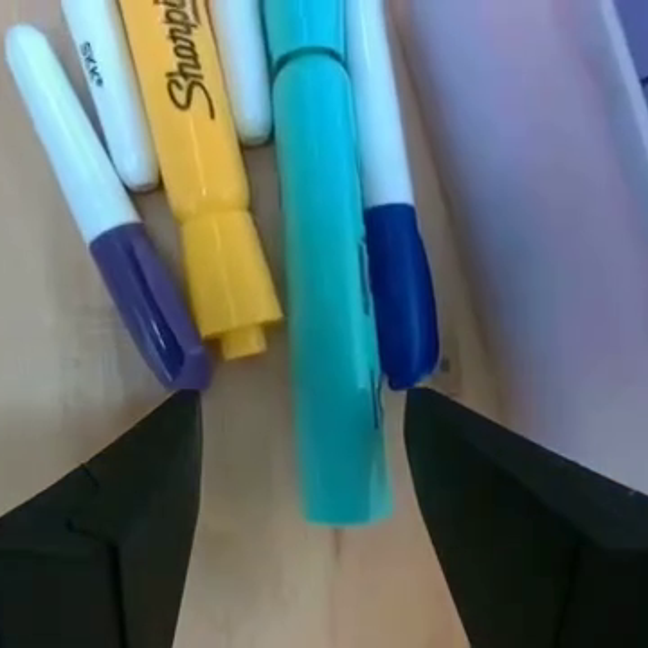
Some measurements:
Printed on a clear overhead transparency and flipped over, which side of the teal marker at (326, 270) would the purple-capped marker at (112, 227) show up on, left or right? Right
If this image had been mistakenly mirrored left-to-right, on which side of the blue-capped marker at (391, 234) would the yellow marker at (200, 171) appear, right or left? Right
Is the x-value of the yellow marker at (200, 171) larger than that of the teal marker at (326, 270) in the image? No
